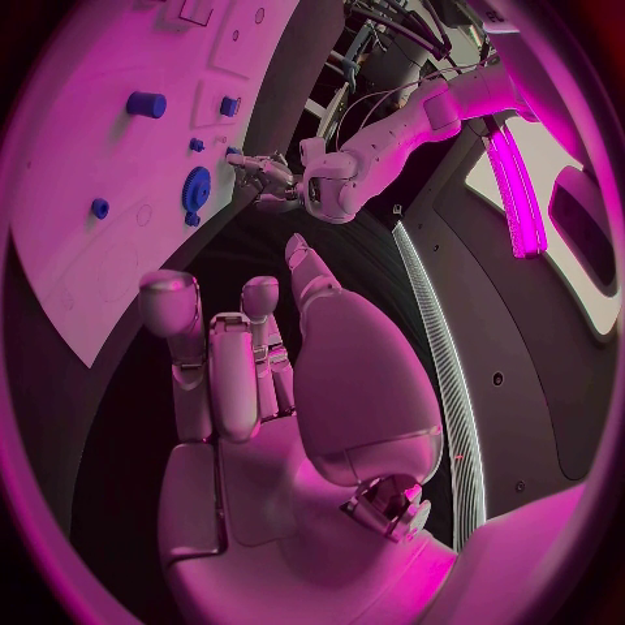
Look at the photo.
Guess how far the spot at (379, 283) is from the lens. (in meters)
1.503 meters
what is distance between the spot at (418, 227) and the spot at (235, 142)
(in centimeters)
261.1 centimeters
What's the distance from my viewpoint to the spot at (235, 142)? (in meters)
0.254 meters
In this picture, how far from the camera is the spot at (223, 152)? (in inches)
9.4 inches
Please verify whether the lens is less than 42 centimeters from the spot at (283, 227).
no
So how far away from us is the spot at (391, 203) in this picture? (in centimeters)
245.7 centimeters
